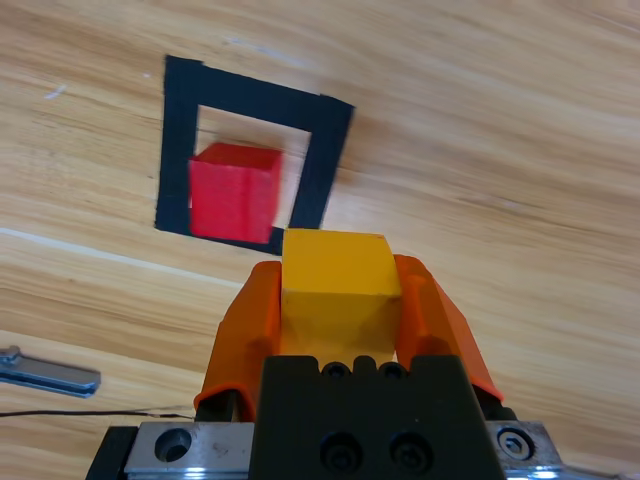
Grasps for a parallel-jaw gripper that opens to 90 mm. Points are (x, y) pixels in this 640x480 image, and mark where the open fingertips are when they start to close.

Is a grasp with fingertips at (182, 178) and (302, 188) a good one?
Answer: Yes

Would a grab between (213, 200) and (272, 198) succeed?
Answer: No

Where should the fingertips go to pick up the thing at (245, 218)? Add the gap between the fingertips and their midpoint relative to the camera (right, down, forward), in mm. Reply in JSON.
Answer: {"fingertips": [[187, 177], [297, 193]], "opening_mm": 63, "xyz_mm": [-44, -36, 224]}

